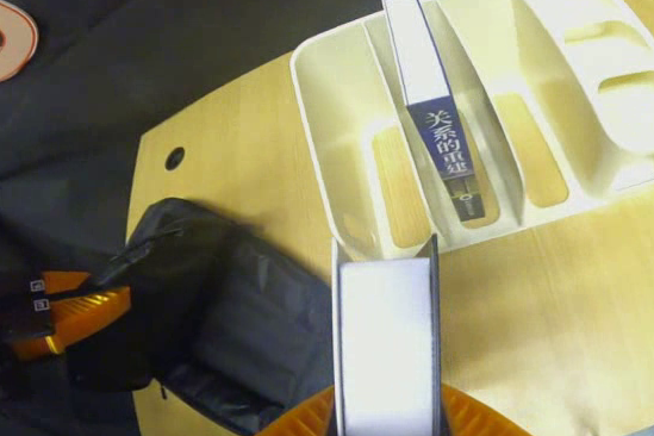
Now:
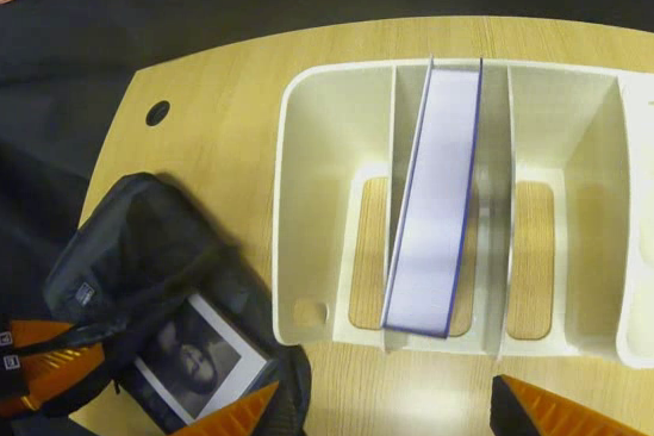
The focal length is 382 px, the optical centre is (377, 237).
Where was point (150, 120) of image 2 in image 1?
[169, 166]
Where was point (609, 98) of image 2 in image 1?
[514, 0]
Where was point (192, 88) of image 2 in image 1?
[199, 129]
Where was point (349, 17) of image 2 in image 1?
[312, 35]
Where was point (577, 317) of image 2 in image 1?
[587, 176]
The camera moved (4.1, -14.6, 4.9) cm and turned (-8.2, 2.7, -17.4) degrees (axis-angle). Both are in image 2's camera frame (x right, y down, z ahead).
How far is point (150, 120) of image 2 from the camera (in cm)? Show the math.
Match in image 1: (169, 166)
Lens distortion: too large to triangulate
Depth by eye ≈ 57.4 cm
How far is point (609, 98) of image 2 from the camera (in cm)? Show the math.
Match in image 1: (514, 0)
Lens distortion: too large to triangulate
Depth by eye ≈ 23.1 cm
